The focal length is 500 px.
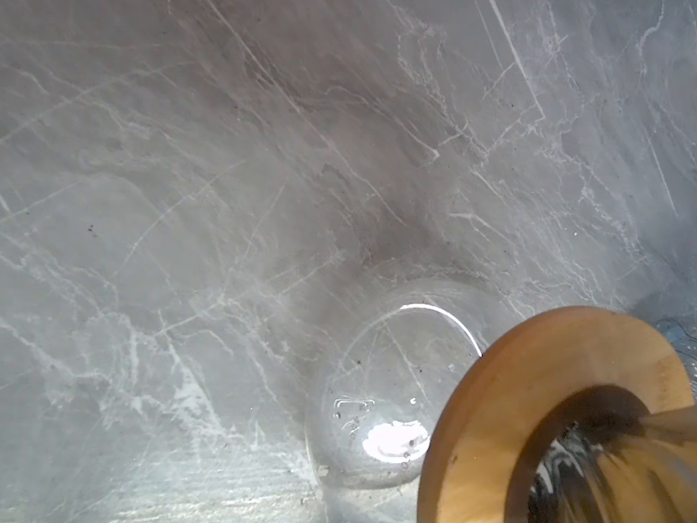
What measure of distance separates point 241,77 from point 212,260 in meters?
0.07

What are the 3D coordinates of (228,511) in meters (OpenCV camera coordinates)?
(-0.050, 0.104, 0.229)

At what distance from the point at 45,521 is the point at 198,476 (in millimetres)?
53

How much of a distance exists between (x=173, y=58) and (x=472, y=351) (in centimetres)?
18.4

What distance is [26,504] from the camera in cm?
20.7

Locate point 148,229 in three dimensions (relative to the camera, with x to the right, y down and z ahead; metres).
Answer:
(-0.074, -0.011, 0.211)

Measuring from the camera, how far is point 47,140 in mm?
200

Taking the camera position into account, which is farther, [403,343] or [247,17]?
[403,343]

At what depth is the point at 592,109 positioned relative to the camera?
0.885ft

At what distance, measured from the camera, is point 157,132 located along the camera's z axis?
209mm

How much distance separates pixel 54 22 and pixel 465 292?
194mm

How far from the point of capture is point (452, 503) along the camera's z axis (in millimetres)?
119

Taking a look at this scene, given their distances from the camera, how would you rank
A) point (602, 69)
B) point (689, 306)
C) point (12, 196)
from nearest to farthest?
point (12, 196) → point (602, 69) → point (689, 306)

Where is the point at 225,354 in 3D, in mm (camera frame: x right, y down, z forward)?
(-50, 37, 223)

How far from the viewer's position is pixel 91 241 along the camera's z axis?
8.11 inches

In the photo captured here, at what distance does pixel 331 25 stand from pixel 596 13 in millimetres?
156

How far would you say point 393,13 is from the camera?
0.761 ft

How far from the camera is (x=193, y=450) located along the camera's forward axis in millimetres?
222

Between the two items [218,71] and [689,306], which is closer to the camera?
[218,71]

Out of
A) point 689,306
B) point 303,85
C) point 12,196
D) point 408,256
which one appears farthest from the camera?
point 689,306

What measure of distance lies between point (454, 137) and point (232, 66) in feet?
0.34

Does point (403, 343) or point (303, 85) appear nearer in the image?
point (303, 85)

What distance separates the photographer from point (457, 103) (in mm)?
244
